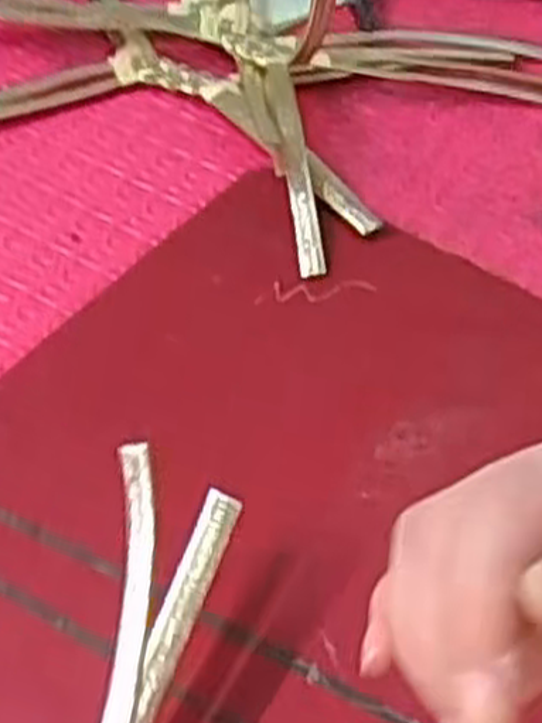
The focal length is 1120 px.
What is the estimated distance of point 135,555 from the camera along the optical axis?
0.29 meters

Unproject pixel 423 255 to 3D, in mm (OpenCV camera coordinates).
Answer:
(61, -42, 447)

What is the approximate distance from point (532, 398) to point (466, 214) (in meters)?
0.13

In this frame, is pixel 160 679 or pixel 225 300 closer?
pixel 160 679

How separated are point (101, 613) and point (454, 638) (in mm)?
177

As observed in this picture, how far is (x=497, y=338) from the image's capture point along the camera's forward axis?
414mm

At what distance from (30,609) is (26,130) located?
0.27m

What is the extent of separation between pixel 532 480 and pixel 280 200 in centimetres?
29.3

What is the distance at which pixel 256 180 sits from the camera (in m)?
0.47

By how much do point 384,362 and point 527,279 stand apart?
9.0cm

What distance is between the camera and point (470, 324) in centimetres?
41.8

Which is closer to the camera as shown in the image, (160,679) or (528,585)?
(528,585)

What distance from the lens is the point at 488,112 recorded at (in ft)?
1.76

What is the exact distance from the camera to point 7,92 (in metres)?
0.54

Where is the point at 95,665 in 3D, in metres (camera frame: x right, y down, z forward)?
(-0.051, 0.088, 0.318)

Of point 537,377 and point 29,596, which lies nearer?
point 29,596

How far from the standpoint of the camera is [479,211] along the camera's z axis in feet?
1.63

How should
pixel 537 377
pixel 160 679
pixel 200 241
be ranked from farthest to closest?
pixel 200 241, pixel 537 377, pixel 160 679

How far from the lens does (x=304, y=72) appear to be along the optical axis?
0.55 metres

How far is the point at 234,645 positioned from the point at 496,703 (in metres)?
0.17

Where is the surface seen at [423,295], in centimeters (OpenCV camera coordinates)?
(5.9, -2.5, 43.1)

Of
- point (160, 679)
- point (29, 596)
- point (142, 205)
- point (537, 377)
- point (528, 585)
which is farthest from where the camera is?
point (142, 205)

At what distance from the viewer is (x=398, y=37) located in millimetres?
566
